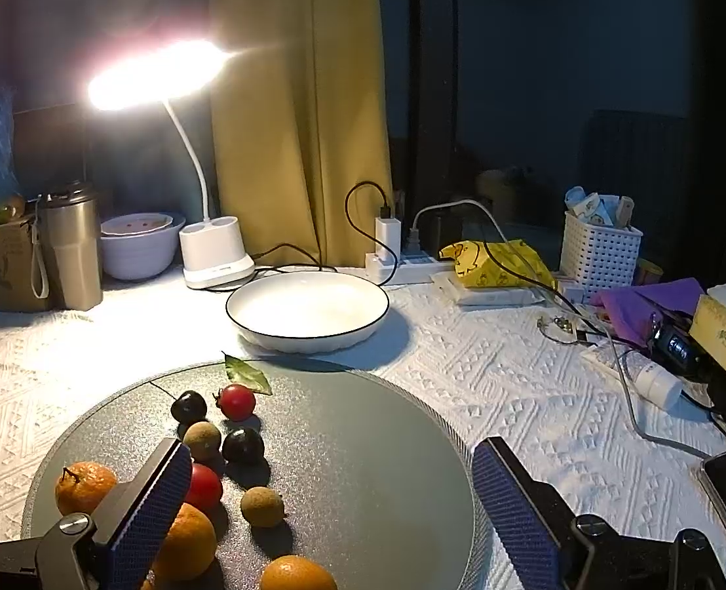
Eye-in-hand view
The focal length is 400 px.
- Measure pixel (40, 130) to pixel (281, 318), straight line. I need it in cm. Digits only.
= 52.7
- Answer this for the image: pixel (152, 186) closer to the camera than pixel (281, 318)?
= no
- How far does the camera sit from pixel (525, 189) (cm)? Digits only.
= 66.0
